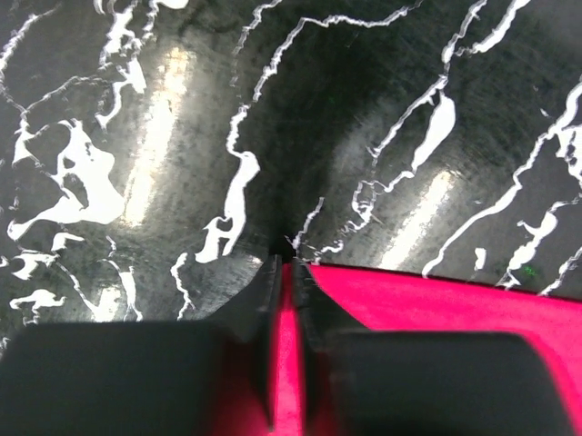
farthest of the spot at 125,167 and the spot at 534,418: spot at 125,167
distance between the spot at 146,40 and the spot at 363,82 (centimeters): 7
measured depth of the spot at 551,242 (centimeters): 15
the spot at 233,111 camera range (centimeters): 12
